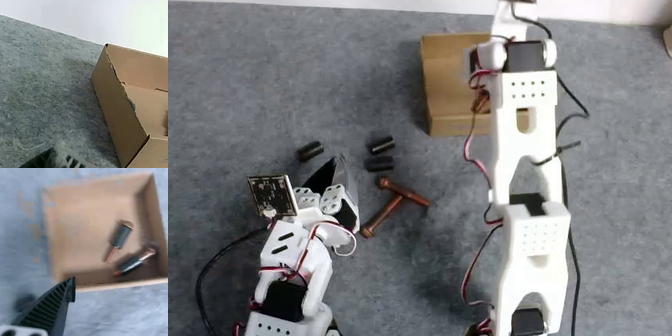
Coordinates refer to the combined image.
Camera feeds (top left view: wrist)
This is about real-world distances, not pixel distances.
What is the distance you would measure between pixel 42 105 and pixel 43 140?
51 mm

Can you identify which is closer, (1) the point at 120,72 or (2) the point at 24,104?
(2) the point at 24,104

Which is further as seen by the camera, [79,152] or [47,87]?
[47,87]

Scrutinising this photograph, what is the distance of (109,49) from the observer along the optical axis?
0.37 m

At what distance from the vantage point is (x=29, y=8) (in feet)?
1.46

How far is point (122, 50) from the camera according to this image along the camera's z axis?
1.238 feet

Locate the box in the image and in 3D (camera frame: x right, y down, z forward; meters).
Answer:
(140, 145), at (0.050, 0.054, 0.265)

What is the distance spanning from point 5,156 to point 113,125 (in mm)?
121

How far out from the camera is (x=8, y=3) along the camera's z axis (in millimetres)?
437

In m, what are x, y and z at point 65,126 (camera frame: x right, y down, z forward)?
(-0.019, 0.043, 0.305)

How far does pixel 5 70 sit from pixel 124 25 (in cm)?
22.0

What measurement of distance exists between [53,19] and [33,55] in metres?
0.09

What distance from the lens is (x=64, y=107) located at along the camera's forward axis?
0.33m

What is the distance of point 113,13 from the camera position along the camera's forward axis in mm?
467

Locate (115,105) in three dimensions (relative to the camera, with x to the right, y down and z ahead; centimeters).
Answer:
(3.3, 2.3, 31.8)

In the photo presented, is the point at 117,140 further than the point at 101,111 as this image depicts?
No

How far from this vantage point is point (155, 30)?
49.4 cm

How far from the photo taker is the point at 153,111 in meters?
0.39
